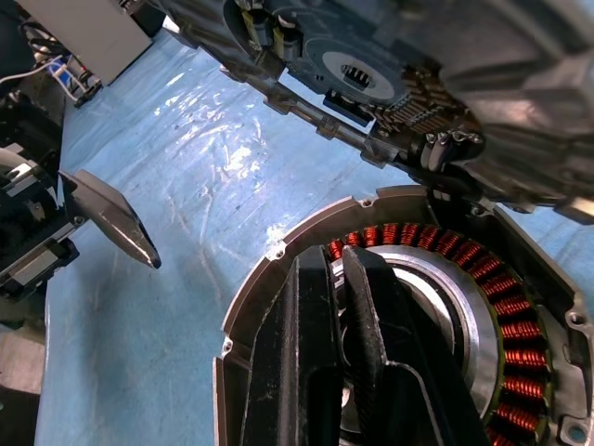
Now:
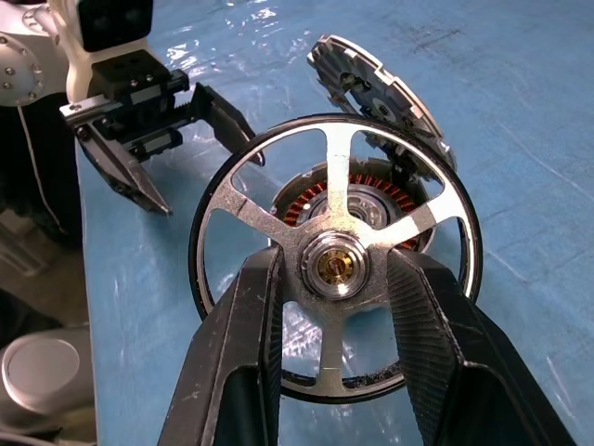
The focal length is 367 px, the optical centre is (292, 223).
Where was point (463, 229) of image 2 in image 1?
moved
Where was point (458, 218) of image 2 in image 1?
moved
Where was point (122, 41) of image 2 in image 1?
out of view
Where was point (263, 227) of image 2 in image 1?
moved
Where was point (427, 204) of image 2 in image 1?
moved
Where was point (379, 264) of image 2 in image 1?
moved
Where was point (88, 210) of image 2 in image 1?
[47, 377]
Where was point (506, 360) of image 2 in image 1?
on the gripper
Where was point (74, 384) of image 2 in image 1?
out of view
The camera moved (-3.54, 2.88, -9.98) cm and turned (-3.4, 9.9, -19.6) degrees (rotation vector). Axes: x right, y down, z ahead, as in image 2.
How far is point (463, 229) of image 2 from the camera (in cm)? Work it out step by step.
In image 1: it moved, so can't triangulate
Depth by eye ≈ 9.9 cm
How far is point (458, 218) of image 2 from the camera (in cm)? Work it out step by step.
In image 1: it moved, so can't triangulate
Depth by eye ≈ 9.9 cm
